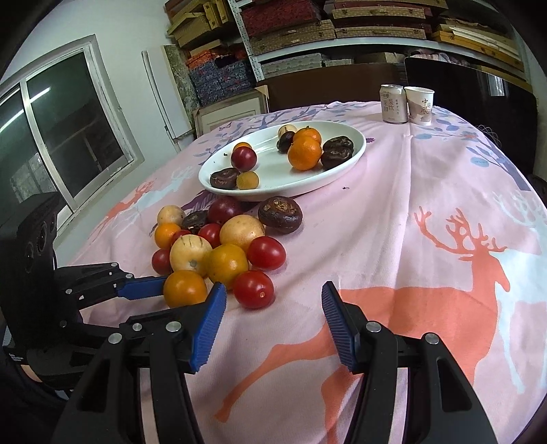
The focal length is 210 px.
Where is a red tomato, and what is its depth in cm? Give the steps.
Pixel: (253, 287)
Endpoints: (233, 293), (273, 285)
Span in the image = √((273 - 233)² + (293 - 285)²) = 41 px
Real span ≈ 2.9 cm
Distance = focal length × real span / span in the image = 210 × 2.9 / 41 = 14.9 cm
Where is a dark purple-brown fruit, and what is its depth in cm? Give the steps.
Pixel: (280, 213)
Endpoints: (260, 203), (301, 222)
Span in the image = √((301 - 260)² + (222 - 203)²) = 45 px
Real span ≈ 4.3 cm
Distance = focal length × real span / span in the image = 210 × 4.3 / 45 = 20.1 cm
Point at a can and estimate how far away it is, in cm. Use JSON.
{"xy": [392, 94], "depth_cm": 33.3}
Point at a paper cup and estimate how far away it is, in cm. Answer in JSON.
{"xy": [418, 97], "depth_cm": 29.8}
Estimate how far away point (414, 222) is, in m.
0.168
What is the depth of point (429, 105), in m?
0.299
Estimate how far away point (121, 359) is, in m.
0.049
